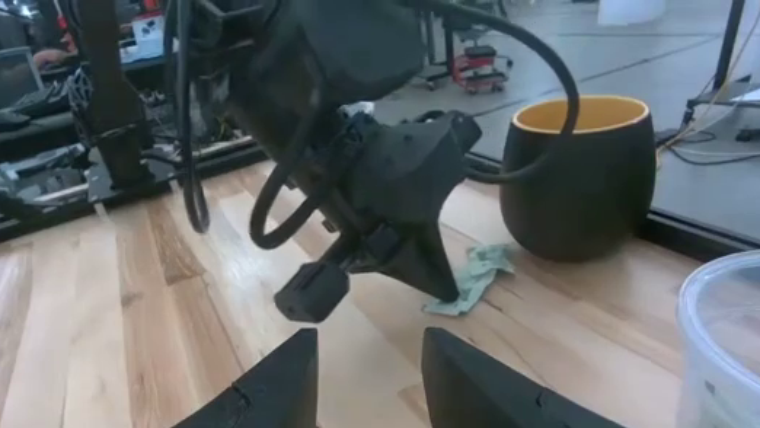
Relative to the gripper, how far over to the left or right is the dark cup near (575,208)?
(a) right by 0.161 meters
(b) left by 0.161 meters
a
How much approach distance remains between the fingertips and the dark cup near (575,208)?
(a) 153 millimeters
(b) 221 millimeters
b
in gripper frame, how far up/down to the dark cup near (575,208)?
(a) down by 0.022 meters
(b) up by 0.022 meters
a
